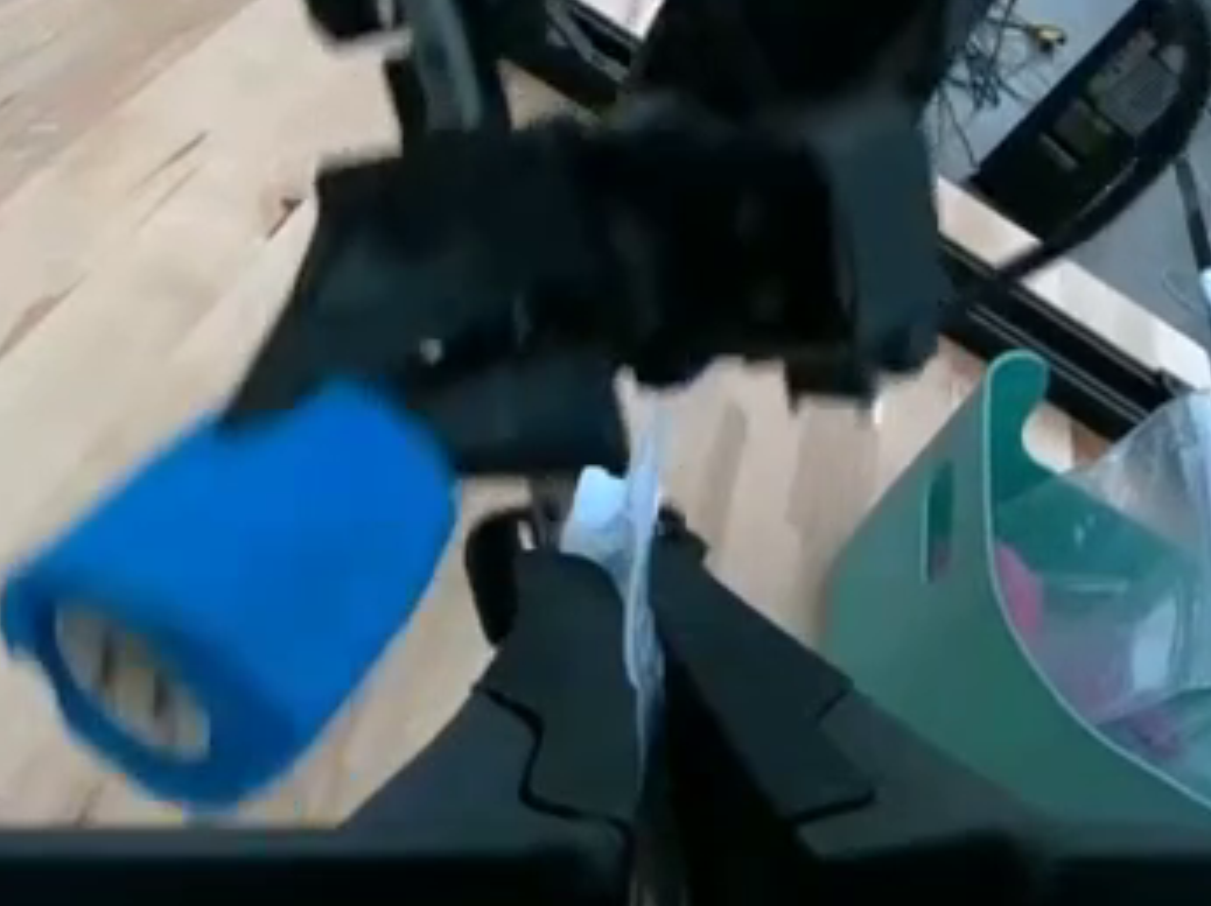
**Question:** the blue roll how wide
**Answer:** 4.8 cm

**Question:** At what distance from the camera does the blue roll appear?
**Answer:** 15.3 cm

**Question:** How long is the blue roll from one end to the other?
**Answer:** 7.3 cm

